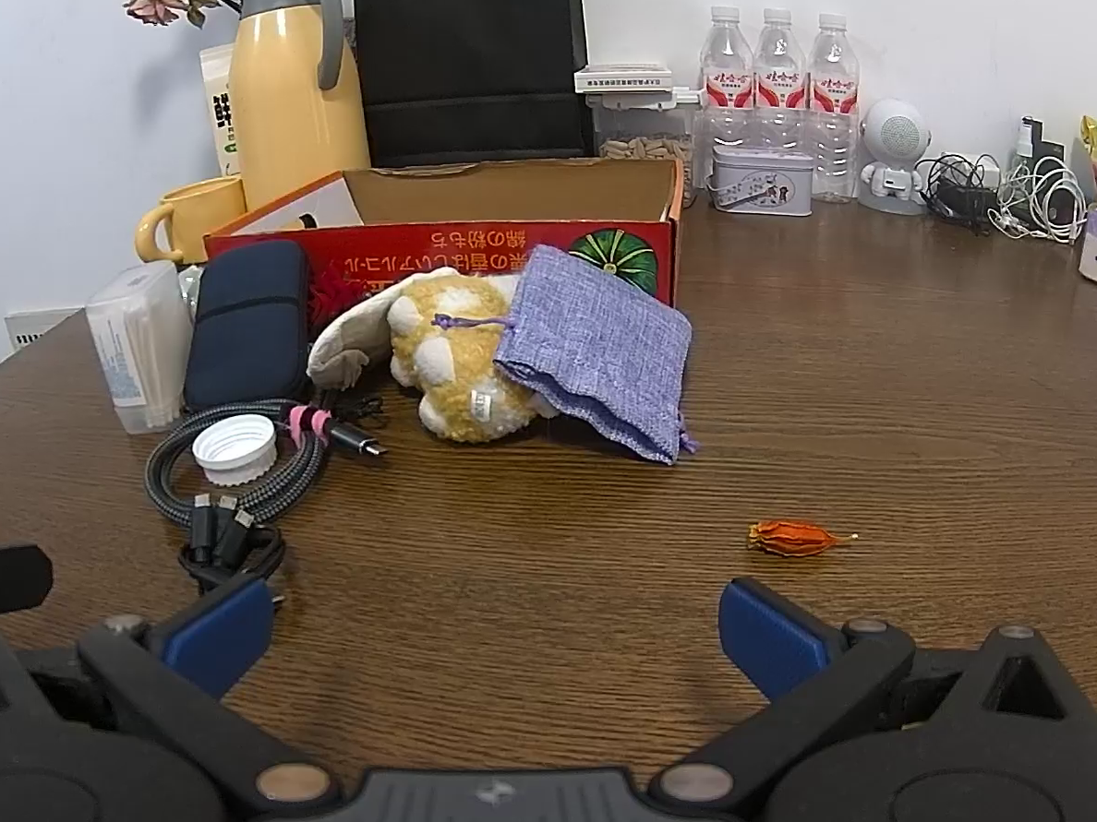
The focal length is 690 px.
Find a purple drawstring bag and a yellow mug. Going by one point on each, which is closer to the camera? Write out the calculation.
Purple drawstring bag: pixel (586, 339), depth: about 31.0 cm
Yellow mug: pixel (197, 209), depth: about 64.9 cm
Compare the depths: 31.0 < 64.9
Closer: purple drawstring bag
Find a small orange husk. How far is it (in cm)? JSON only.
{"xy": [791, 538], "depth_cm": 23.1}
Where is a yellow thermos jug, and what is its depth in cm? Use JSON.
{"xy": [294, 76], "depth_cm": 58.8}
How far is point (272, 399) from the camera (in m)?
0.34
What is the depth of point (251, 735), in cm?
6.3
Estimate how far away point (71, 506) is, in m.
0.30
